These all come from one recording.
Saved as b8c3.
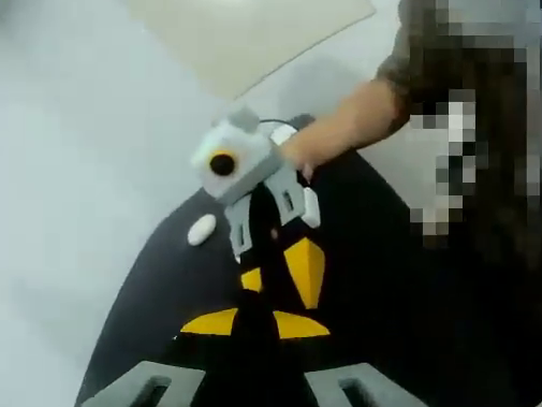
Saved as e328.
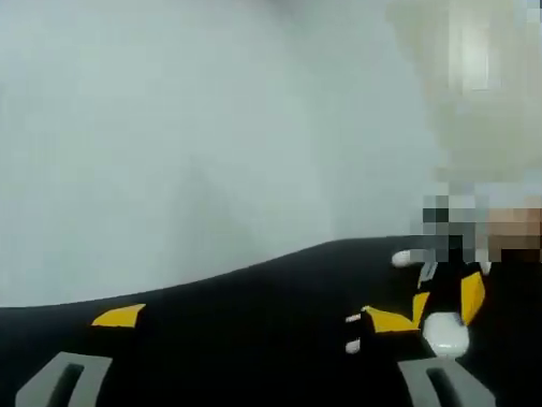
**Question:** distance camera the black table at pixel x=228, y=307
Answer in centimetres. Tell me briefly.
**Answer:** Its depth is about 32.3 cm.

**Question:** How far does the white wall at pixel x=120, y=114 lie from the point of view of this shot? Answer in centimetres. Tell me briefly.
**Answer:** About 44.7 cm.

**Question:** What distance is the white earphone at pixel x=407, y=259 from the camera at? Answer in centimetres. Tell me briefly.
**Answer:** 35.7 cm, roughly.

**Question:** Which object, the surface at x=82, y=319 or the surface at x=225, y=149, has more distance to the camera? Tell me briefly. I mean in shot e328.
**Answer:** The surface at x=225, y=149 is the more distant one.

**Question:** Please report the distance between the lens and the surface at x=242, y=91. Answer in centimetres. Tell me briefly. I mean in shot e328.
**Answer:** 71.1 cm, roughly.

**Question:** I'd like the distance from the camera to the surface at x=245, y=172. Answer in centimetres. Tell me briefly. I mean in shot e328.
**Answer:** The surface at x=245, y=172 sits about 68.4 cm away.

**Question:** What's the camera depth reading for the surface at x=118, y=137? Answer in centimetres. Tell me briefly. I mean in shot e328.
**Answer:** Looks like 44.3 cm.

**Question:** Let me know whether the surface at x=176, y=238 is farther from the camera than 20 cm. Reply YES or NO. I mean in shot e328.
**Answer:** YES

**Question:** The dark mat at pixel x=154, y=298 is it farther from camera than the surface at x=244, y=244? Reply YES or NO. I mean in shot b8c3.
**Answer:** YES

